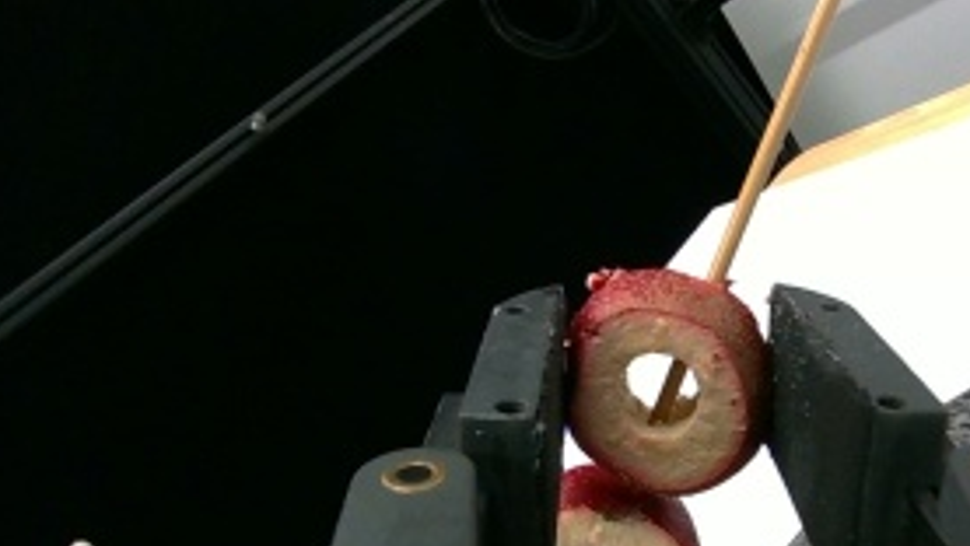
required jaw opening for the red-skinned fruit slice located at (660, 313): 2.3 cm
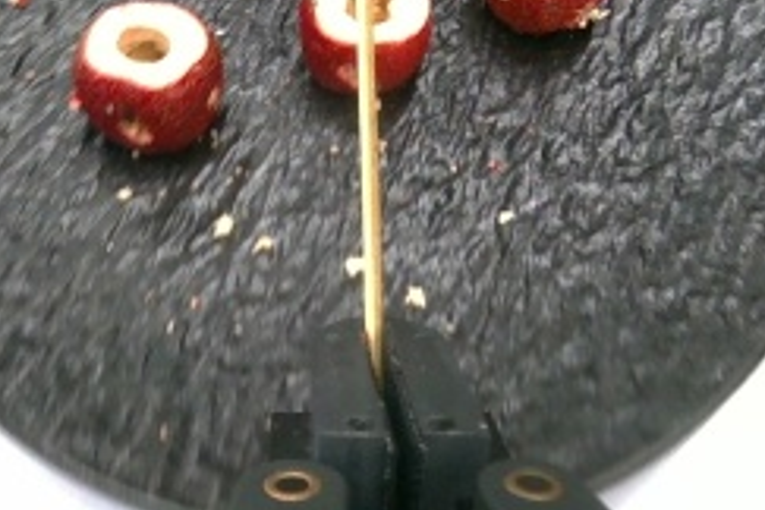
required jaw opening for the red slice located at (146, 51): 3.0 cm
